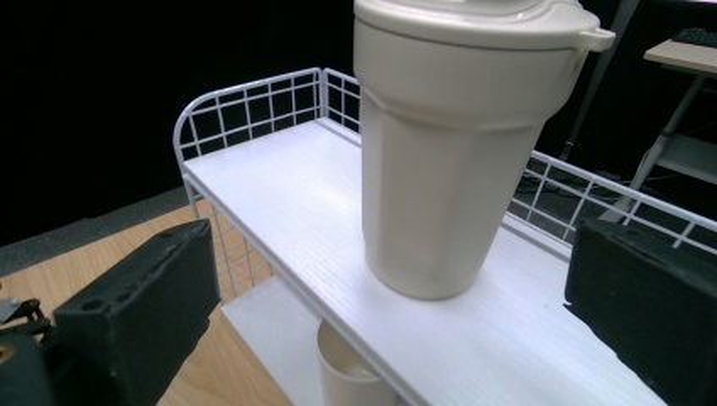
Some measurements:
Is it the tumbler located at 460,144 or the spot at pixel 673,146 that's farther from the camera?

The spot at pixel 673,146, it's more distant.

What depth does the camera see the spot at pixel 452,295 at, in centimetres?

The depth is 20.0 centimetres.

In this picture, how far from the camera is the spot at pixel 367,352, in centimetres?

I'd estimate 18.3 centimetres.

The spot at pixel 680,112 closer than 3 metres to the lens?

Yes.

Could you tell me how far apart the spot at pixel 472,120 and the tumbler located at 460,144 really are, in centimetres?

Just about 1.1 centimetres.

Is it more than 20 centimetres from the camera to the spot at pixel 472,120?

No.

